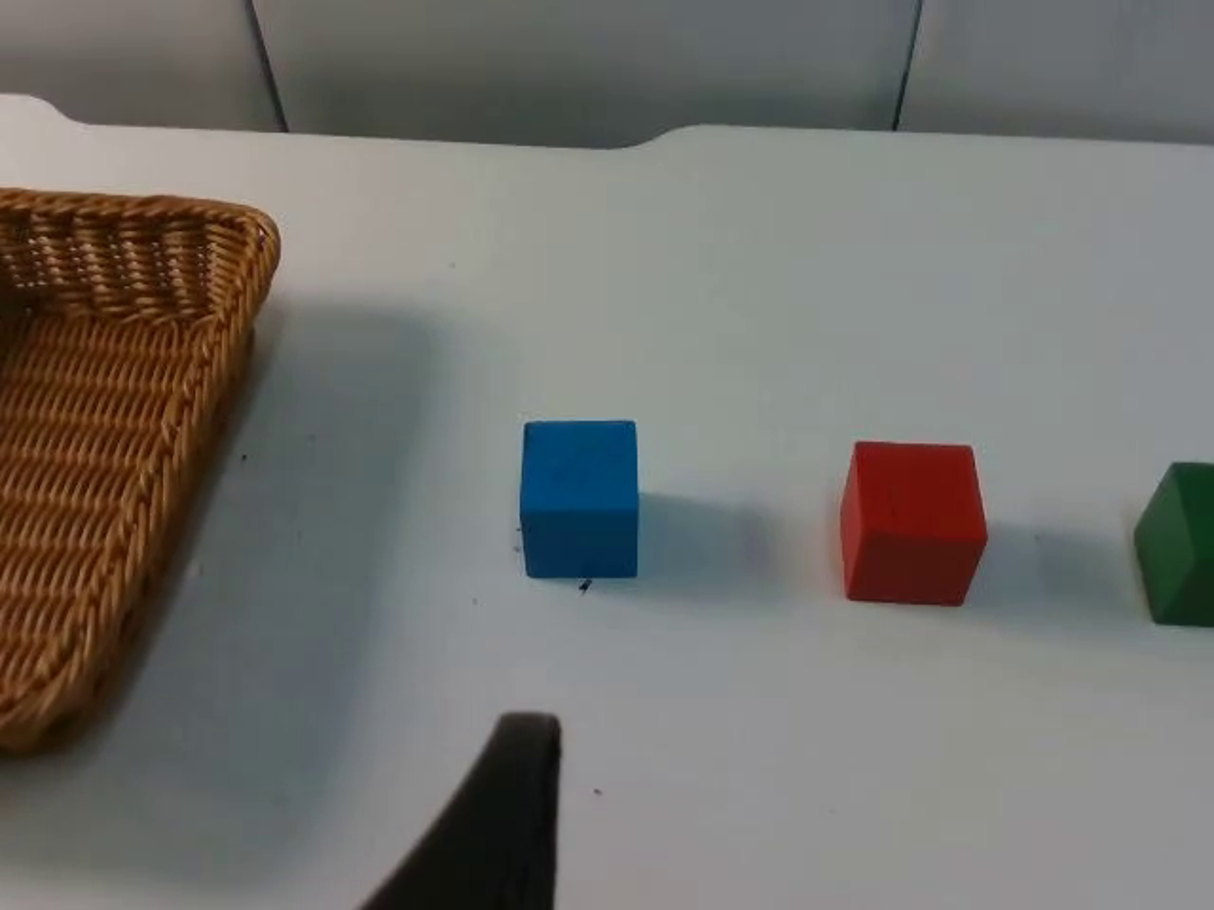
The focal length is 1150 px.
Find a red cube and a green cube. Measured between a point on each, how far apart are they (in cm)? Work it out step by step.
Red cube: at (913, 522), depth ≈ 46.2 cm
Green cube: at (1178, 545), depth ≈ 46.5 cm
Gap in the image plane ≈ 10.6 cm
Depth gap = 46.5 - 46.2 = 0.3 cm
Total distance = √(gap in the image plane² + depth gap²) = √(10.6² + 0.3²) = 10.6 cm
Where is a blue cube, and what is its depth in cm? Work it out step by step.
Pixel: (579, 497)
Edge pixels: (578, 421), (578, 577)
Apparent size = 577 - 421 = 156 px
Actual size ≈ 6.8 cm
Distance = focal length × actual size / apparent size = 1150 × 6.8 / 156 = 50.1 cm
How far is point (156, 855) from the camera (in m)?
0.43
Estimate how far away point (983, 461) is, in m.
0.54
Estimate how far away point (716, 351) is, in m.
0.59
